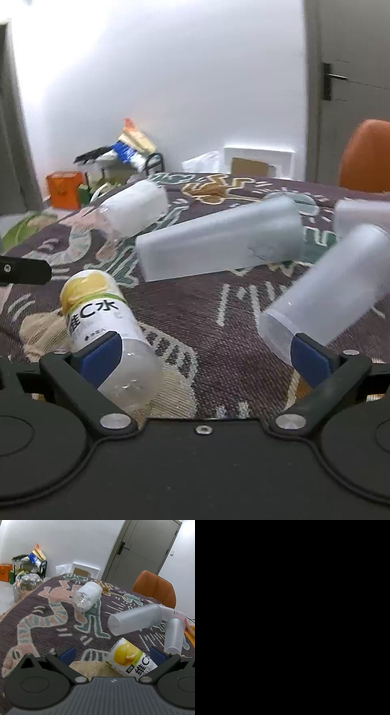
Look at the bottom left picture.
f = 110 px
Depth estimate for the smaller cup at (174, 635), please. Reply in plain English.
Roughly 313 mm.
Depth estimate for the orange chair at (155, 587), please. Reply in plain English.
Roughly 932 mm.
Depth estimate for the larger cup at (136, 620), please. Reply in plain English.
Roughly 310 mm.
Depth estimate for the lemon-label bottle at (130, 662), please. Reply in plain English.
Roughly 178 mm.
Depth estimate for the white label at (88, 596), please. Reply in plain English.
Roughly 290 mm.
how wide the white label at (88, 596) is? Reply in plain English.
Approximately 63 mm.
